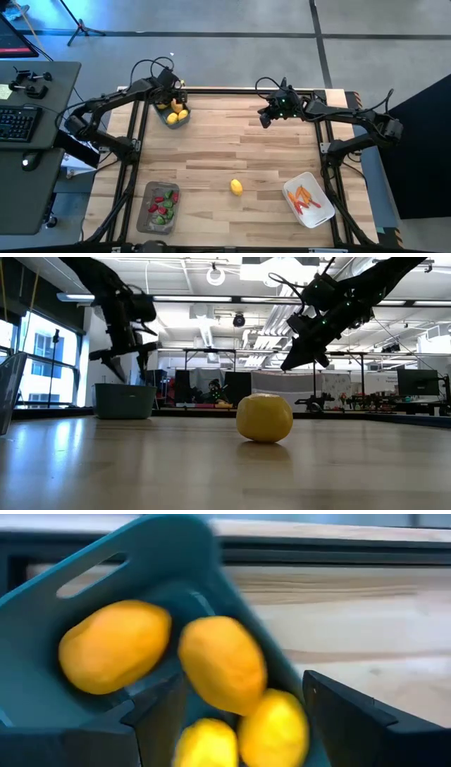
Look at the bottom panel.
State whether the yellow fruits seen at (222, 666) appears left or right of the gripper.
Answer:
left
